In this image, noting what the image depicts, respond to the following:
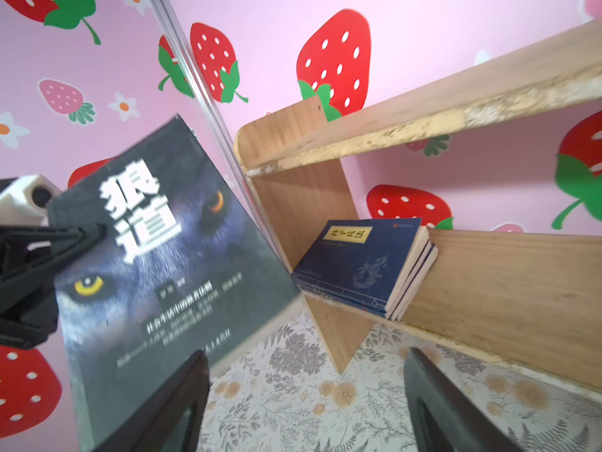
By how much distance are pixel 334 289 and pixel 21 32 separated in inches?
29.74

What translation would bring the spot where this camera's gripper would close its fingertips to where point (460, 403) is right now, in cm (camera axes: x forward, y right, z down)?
(-2.8, 4.1, -0.5)

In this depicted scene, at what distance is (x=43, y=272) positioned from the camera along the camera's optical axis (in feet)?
0.633

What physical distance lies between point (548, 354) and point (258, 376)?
554 mm

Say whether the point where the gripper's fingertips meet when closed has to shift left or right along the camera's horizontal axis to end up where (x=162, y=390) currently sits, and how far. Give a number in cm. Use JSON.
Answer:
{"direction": "left", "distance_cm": 4.1}

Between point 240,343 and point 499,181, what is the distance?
17.93 inches

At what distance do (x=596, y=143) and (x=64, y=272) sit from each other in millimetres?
591

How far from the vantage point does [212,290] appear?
180 mm

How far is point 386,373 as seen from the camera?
488 millimetres

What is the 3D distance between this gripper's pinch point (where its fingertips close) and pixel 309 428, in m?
0.471

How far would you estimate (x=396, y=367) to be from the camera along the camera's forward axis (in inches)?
19.28

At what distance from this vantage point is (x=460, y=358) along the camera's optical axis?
1.491 feet

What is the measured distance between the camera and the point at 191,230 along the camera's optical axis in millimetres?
203

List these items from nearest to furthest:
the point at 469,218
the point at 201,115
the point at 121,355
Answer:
the point at 121,355 → the point at 469,218 → the point at 201,115

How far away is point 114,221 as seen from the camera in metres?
0.218

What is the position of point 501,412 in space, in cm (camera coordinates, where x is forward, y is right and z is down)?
(36.9, 29.4, 25.5)

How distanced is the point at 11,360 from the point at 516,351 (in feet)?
2.611

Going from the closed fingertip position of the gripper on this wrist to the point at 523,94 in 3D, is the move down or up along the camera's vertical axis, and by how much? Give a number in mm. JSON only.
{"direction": "up", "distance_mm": 115}

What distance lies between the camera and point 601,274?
0.252m

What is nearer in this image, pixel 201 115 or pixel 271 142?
pixel 271 142

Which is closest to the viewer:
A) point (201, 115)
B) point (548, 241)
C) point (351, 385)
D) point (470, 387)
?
point (548, 241)

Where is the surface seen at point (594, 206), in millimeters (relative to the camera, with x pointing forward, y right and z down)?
(345, 413, -26)

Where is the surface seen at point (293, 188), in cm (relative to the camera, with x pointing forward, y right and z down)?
(43.3, -1.2, -6.1)

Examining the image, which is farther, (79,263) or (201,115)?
(201,115)

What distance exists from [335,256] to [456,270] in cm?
16.7

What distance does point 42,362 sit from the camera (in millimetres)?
521

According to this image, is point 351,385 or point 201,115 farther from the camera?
point 201,115
